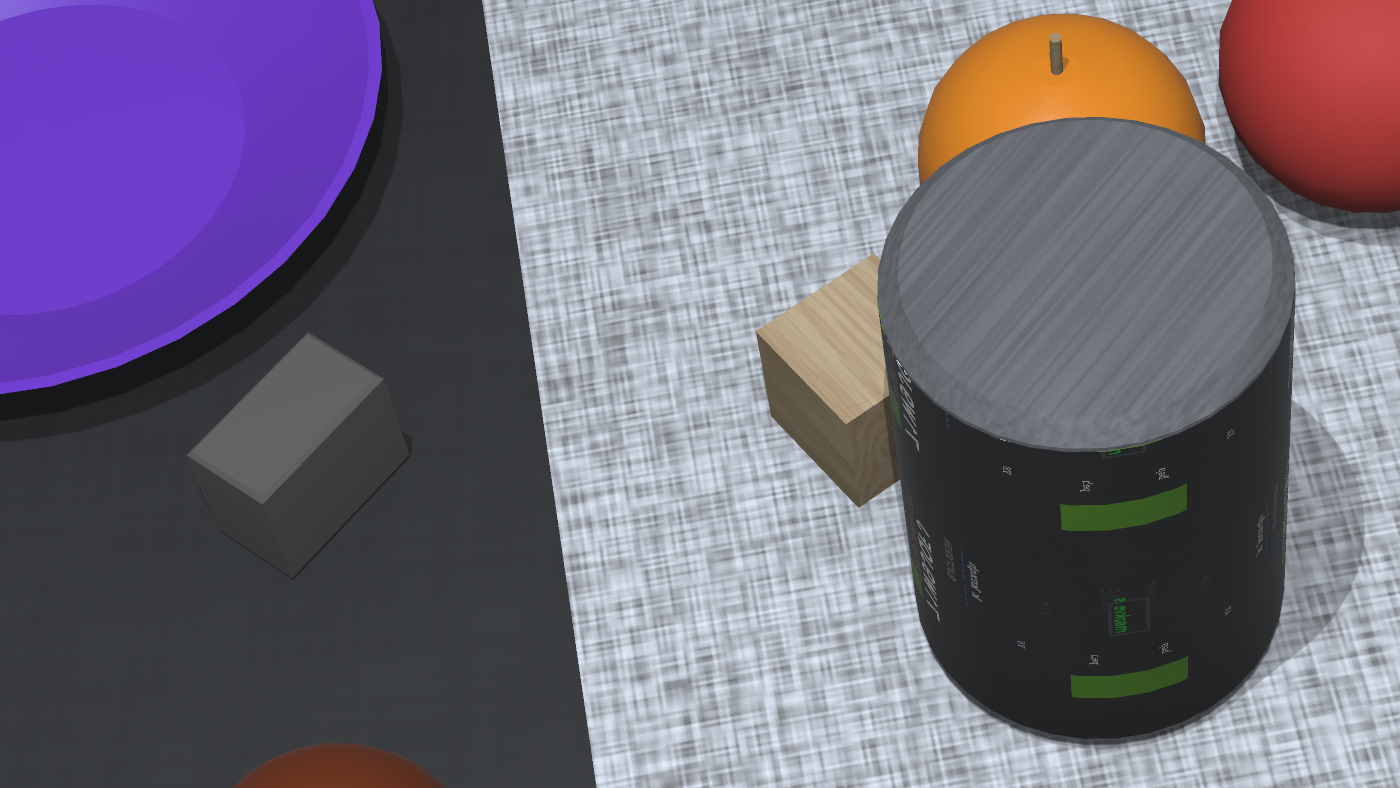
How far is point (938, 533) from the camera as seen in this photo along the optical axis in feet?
2.070

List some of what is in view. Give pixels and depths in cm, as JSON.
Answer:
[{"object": "block", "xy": [299, 454], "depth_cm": 69.5}]

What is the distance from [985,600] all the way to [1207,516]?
0.162ft

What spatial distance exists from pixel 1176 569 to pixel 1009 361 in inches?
2.26

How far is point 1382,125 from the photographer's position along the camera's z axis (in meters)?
0.693

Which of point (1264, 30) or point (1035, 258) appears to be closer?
point (1035, 258)

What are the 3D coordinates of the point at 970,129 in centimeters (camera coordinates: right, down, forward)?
(5.6, -5.4, 69.8)

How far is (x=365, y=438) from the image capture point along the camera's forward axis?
0.711 m

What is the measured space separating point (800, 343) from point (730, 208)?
71 millimetres

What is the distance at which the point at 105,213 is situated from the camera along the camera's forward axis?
77.4 cm

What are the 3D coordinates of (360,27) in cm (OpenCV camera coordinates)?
(-7.7, -8.4, 77.3)

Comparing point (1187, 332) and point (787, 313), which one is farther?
point (787, 313)

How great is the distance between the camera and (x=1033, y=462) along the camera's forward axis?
588 millimetres

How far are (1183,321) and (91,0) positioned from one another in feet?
1.085

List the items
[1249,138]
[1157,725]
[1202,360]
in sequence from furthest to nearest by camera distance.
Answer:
[1249,138] > [1157,725] > [1202,360]

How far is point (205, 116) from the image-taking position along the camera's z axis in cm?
78.7

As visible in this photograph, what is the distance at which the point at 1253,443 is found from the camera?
602 mm

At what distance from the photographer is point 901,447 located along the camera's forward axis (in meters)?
0.628
